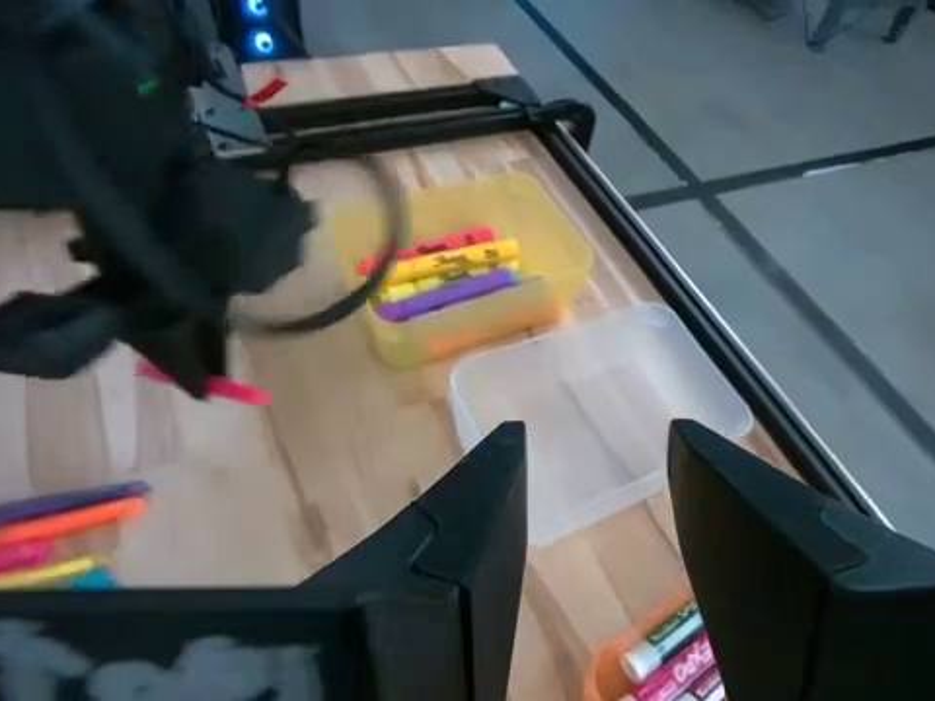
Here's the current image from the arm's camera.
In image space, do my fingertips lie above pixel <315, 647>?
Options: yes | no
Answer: yes
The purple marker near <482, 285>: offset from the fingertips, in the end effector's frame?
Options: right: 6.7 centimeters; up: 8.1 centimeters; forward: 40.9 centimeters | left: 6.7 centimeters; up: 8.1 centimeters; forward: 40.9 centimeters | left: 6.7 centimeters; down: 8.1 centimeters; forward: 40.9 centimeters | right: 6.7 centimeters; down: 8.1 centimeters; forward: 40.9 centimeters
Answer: left: 6.7 centimeters; down: 8.1 centimeters; forward: 40.9 centimeters
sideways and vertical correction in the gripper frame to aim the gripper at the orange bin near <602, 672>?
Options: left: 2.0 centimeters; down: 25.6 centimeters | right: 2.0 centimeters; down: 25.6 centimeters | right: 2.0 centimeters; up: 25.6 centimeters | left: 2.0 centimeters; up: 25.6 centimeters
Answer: right: 2.0 centimeters; down: 25.6 centimeters
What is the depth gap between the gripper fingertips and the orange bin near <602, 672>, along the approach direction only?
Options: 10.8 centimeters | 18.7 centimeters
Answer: 18.7 centimeters
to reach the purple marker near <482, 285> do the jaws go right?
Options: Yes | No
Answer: No
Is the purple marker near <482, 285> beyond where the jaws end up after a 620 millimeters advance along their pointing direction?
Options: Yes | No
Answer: No
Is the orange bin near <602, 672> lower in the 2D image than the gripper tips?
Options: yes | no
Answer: yes
